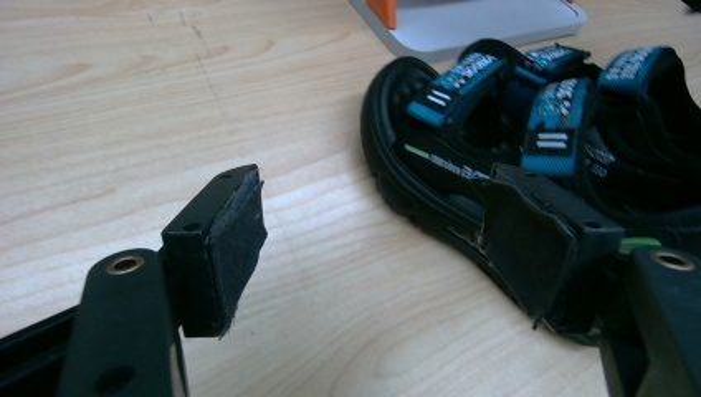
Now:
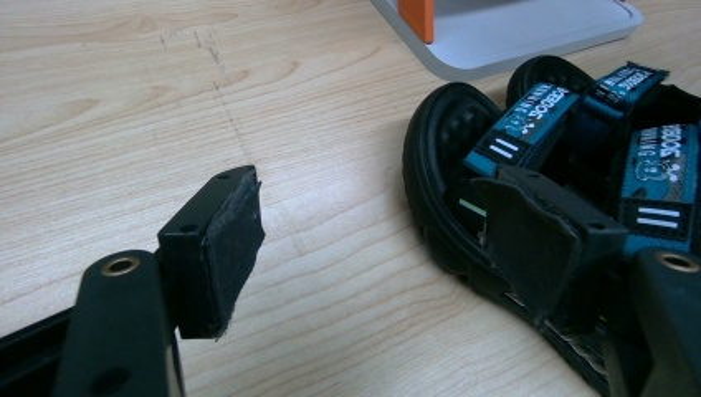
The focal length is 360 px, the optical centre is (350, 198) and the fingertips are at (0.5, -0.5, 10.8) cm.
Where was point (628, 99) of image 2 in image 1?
[548, 67]
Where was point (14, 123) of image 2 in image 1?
[12, 80]
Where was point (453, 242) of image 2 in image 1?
[402, 183]
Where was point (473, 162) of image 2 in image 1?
[415, 111]
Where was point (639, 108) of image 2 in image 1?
[558, 76]
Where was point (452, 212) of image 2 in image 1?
[400, 157]
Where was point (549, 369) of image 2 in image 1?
[484, 295]
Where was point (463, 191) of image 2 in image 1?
[408, 137]
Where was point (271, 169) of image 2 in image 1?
[246, 127]
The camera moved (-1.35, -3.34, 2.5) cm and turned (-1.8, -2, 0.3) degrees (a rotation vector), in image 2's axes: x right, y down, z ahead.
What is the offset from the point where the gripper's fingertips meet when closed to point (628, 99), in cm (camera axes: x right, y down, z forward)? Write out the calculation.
Same point in image 1: (548, 67)
Lens distortion: small
Without the rotation = (548, 67) rotated by (1.8, 2, -0.3) degrees = (567, 50)
Disparity in x = 567 − 628 = -61 px
Pixels from centre = 567 − 350 = 217 px
Depth = (focal length × move right − pixels from centre × move ahead) ÷ disparity = (360 × (-1.35) − 217 × 2.5) ÷ (-61) = (-486 − 542.5) ÷ (-61) = -1028.5 ÷ (-61) = 16.9 cm
Right of the camera ≈ 13.2 cm
Down from the camera ≈ -4.7 cm
From the fingertips = (right, down, depth) − fingertips = (13.2, -4.7, 16.9) − (0.5, -0.5, 10.8) = (12.7, -4.2, 6.1) cm
Between the fingers? no
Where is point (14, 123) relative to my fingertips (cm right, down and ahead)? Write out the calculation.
Same point in image 1: (12, 80)
Lens distortion: small
Without the rotation = (12, 80) rotated by (1.8, 2, -0.3) degrees = (31, 73)
Disparity in y = 73 − 123 = -50 px
Pixels from centre = 73 − 198 = -125 px
Depth = (focal length × move down − pixels from centre × move ahead) ÷ disparity = (360 × (-3.34) − (-125) × 2.5) ÷ (-50) = (-1202.4 − (-312.5)) ÷ (-50) = -889.9 ÷ (-50) = 17.8 cm
Right of the camera ≈ -16.8 cm
Down from the camera ≈ -3.8 cm
From the fingertips = (right, down, depth) − fingertips = (-16.8, -3.8, 17.8) − (0.5, -0.5, 10.8) = (-17.3, -3.3, 7.0) cm
Between the fingers? no
